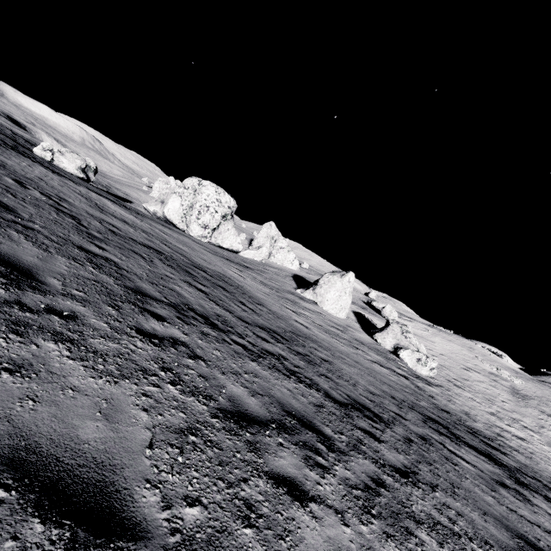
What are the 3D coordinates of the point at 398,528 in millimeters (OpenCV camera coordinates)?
(1752, 3608, 3934)

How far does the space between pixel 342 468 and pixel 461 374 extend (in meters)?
32.6

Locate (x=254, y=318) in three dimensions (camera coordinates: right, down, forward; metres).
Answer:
(-0.87, 1.76, 11.40)

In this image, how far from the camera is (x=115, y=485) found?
226 centimetres

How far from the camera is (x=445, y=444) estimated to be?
985 cm

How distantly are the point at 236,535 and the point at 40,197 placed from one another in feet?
40.5

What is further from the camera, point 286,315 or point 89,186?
point 89,186

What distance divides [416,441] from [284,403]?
5541 millimetres

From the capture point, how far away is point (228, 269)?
2142 cm

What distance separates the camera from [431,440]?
942 centimetres

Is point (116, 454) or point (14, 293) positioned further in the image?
point (14, 293)

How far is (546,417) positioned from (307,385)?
35272 mm

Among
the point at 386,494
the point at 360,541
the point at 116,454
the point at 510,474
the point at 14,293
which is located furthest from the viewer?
the point at 510,474

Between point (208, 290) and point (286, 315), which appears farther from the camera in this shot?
point (286, 315)

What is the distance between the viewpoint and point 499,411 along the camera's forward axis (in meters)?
24.4

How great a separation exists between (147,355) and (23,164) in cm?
1738

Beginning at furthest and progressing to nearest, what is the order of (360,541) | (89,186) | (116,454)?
(89,186) > (360,541) > (116,454)

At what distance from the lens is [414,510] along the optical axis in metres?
4.64

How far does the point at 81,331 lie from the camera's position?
3.90 meters

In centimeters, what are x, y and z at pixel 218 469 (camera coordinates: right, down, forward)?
(-63, 213, 303)

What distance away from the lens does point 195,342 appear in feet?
19.0

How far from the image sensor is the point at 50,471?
6.82 ft

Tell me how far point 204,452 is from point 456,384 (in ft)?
98.0
